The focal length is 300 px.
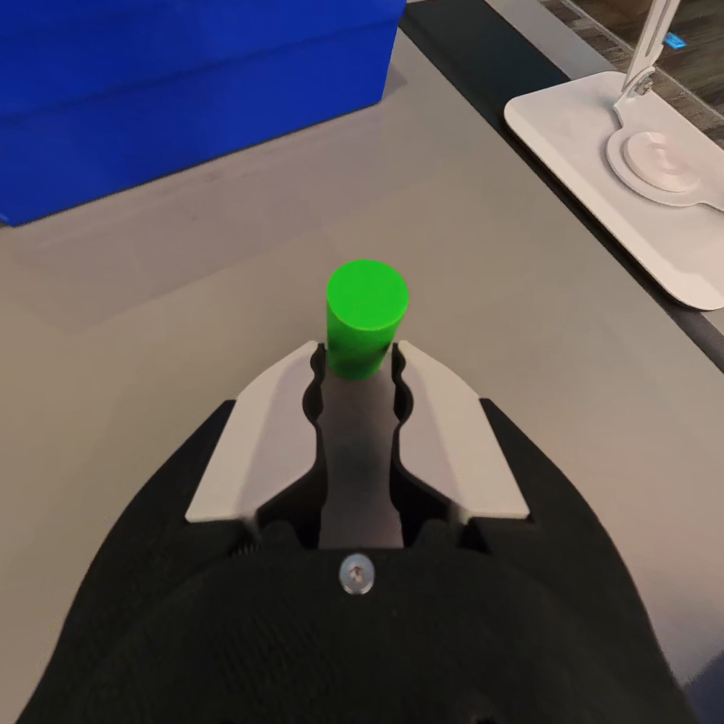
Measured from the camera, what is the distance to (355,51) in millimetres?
198

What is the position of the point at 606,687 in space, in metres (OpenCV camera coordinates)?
(0.032, 0.042, 0.039)

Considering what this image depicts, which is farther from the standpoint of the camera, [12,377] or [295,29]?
[295,29]

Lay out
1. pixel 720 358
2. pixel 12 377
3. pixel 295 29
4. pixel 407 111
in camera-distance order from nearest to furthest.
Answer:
pixel 12 377 → pixel 295 29 → pixel 720 358 → pixel 407 111

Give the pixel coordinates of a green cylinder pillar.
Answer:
(364, 318)

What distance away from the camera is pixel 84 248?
17.5 centimetres

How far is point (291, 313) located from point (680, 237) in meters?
0.284

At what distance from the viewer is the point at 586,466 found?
161mm

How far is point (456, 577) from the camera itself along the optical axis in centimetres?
5.0

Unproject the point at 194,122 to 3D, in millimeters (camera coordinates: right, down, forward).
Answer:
(-99, -142, 180)

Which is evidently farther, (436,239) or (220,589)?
(436,239)

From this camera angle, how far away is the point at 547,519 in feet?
0.204

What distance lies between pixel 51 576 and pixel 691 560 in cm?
28.8

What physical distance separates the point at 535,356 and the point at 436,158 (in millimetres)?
166

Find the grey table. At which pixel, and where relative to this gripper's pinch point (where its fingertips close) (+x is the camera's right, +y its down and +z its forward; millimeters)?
(195,293), offset (-93, -33, 27)

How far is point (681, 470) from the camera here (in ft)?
0.540

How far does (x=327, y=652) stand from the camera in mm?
42

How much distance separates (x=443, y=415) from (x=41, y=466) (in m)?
0.176

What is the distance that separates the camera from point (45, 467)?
0.445ft
